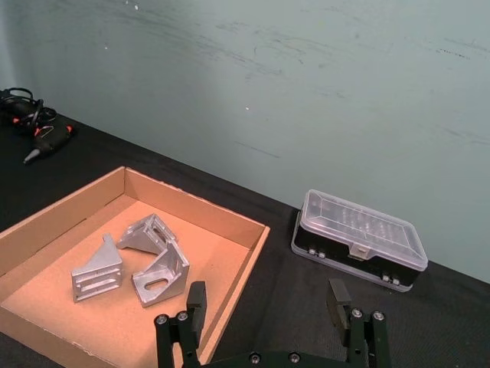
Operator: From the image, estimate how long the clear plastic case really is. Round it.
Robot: 16 cm
